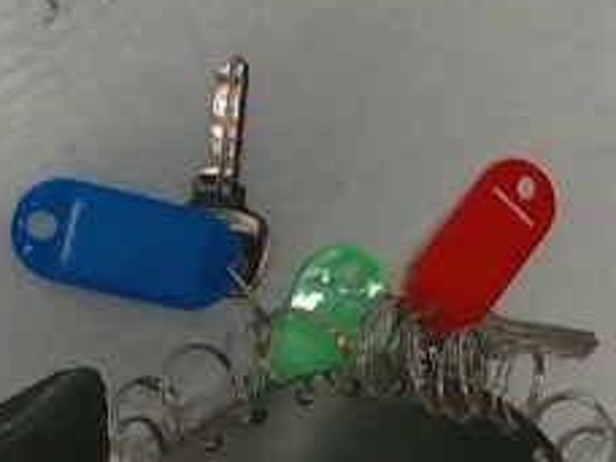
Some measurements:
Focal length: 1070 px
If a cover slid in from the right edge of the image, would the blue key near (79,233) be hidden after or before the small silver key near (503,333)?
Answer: After
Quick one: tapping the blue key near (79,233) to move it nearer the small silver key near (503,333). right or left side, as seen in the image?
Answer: Left
